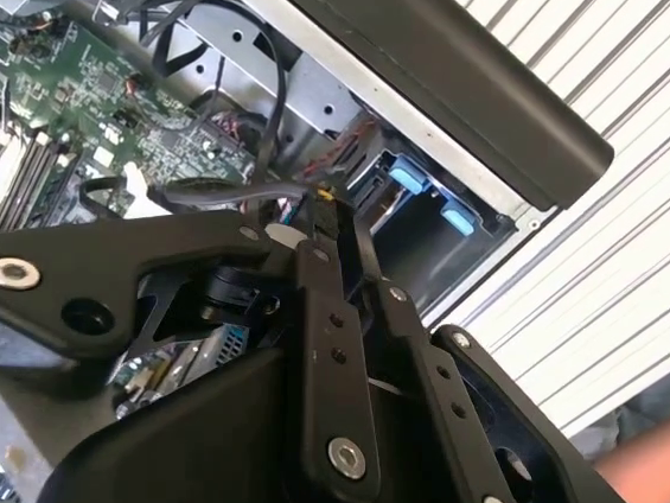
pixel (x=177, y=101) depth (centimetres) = 33.6
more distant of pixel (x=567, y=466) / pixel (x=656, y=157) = pixel (x=656, y=157)
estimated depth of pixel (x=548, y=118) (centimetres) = 18.8
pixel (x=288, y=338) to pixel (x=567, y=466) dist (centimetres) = 5.8
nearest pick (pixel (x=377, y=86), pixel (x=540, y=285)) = pixel (x=377, y=86)
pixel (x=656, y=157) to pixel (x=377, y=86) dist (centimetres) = 28.3
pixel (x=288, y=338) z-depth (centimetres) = 9.0
